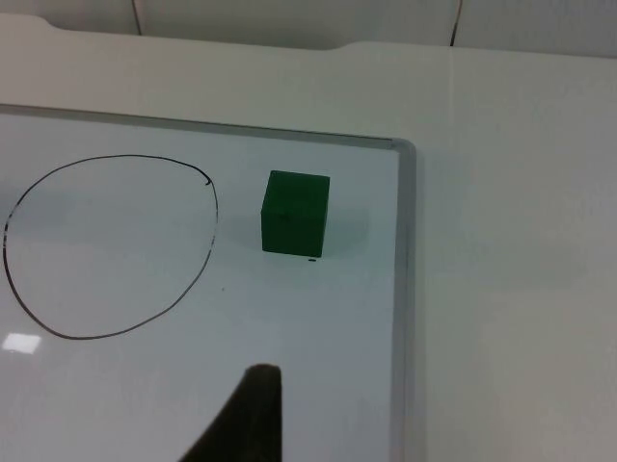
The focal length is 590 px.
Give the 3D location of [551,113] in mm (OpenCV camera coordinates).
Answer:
(254, -140, 616)

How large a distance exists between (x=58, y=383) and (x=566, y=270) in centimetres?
39.2

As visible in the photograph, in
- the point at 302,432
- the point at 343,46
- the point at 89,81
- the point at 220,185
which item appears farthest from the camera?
the point at 343,46

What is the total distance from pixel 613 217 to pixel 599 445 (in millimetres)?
219

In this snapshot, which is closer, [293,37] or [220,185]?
[220,185]

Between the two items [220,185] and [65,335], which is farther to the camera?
[220,185]

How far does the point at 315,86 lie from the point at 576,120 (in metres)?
0.273

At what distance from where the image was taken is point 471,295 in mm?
459

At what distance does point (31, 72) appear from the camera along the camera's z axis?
2.181 ft

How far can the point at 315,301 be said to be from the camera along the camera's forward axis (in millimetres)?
452

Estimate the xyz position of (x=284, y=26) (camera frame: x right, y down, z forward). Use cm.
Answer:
(-2.8, -27.7, 73.7)

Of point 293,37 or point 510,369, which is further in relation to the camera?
point 293,37

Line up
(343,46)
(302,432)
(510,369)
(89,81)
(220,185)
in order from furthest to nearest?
(343,46)
(89,81)
(220,185)
(510,369)
(302,432)

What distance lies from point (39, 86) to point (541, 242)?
53.9cm

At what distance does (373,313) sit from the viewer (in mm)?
445

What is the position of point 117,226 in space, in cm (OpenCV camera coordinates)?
(-16.2, -1.8, 50.3)

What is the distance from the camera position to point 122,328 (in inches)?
17.11

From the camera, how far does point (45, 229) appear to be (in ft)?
1.643

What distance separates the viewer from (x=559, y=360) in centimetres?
42.2

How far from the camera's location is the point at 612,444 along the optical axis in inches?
14.99

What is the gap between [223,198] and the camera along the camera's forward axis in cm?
52.5

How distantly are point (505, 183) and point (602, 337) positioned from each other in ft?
0.558

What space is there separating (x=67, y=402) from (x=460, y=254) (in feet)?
1.040
